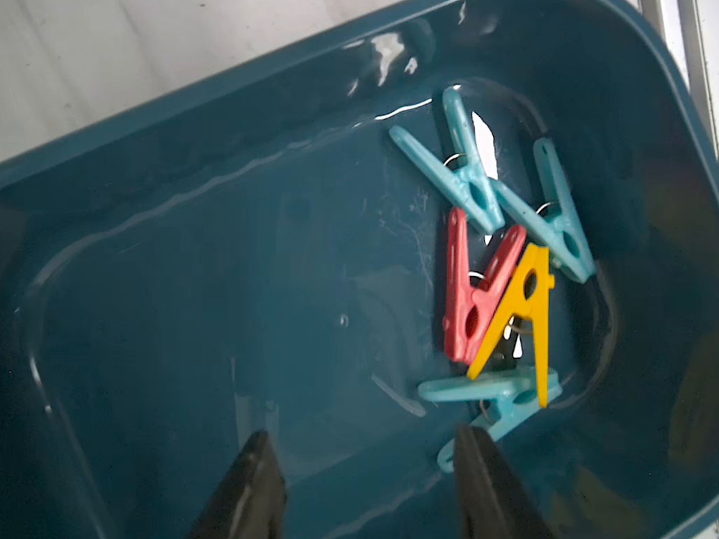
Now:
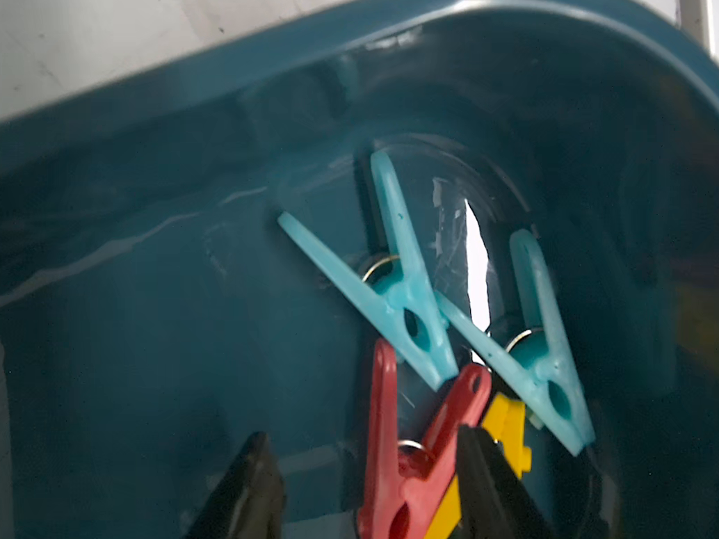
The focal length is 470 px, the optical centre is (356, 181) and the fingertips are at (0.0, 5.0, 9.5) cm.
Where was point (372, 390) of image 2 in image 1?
[450, 239]
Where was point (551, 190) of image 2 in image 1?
[557, 109]
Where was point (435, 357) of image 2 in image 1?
[489, 213]
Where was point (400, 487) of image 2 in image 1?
[471, 294]
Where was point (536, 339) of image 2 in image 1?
[554, 207]
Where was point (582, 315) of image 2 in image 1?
[586, 198]
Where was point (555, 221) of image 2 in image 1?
[564, 135]
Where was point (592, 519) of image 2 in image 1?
[597, 331]
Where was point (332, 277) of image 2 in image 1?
[422, 165]
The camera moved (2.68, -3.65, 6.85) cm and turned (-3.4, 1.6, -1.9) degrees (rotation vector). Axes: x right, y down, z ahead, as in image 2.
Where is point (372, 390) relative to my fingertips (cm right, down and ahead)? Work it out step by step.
Same point in image 1: (450, 239)
Lens distortion: small
Without the rotation = (450, 239) rotated by (3.4, -1.6, 1.9) degrees = (434, 213)
Shift in y = 213 - 390 = -177 px
Pixels from centre = 213 - 181 = 32 px
Depth = (focal length * move down - pixels from centre * move ahead) / shift = (470 * (-3.65) - 32 * 6.85) / (-177) = (-1715.5 - 219.2) / (-177) = -1934.7 / (-177) = 10.9 cm
Right of the camera: about 0.4 cm
Down from the camera: about 4.6 cm
Offset = (right, down, depth) - fingertips = (0.4, 4.6, 10.9) - (0.0, 5.0, 9.5) = (0.4, -0.4, 1.4) cm
Would the fingertips close on that exact spot? no
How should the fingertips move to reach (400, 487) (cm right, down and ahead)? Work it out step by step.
Same point in image 1: (471, 294)
Lens distortion: small
Without the rotation = (471, 294) rotated by (3.4, -1.6, 1.9) degrees = (453, 268)
Shift in y = 268 - 487 = -219 px
Pixels from centre = 268 - 181 = 87 px
Depth = (focal length * move down - pixels from centre * move ahead) / shift = (470 * (-3.65) - 87 * 6.85) / (-219) = (-1715.5 - 595.95) / (-219) = -2311.45 / (-219) = 10.6 cm
Right of the camera: about 1.0 cm
Down from the camera: about 6.5 cm
Offset = (right, down, depth) - fingertips = (1.0, 6.5, 10.6) - (0.0, 5.0, 9.5) = (1.0, 1.5, 1.1) cm
Would the fingertips close on that exact spot? maybe
